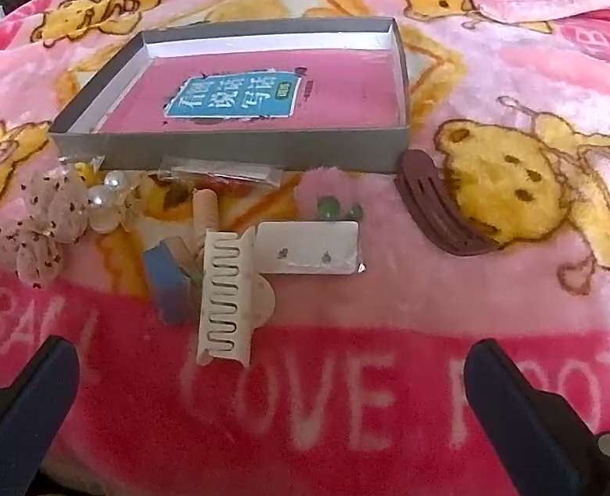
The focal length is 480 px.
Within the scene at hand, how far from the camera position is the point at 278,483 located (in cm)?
22.4

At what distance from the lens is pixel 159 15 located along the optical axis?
2.086 feet

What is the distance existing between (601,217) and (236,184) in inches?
10.38

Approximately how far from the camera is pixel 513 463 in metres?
0.084

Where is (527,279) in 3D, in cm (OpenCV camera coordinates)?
(13.3, 2.1, 26.5)

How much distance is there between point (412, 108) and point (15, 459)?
16.08 inches

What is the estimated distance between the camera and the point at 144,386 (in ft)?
0.816

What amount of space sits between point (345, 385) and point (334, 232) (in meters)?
0.098

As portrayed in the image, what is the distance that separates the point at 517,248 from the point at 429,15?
0.396 metres

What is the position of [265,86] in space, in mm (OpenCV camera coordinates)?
(-37, -155, 441)

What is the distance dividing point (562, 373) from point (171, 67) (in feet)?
1.604

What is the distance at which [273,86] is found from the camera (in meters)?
0.440

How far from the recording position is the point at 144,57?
0.515 m

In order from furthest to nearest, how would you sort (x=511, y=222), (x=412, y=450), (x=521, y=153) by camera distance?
(x=521, y=153)
(x=511, y=222)
(x=412, y=450)

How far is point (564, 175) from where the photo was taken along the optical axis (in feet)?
1.059

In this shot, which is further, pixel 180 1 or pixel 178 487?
pixel 180 1

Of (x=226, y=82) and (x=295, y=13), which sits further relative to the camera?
(x=295, y=13)

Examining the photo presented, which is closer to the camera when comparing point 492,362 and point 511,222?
point 492,362

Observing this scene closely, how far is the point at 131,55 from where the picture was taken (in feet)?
1.618

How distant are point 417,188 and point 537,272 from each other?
99 mm

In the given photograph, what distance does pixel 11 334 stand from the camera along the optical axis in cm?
26.6

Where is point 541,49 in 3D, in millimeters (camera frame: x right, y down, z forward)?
(258, -206, 436)

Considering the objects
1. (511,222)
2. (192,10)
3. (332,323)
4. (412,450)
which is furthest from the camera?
(192,10)
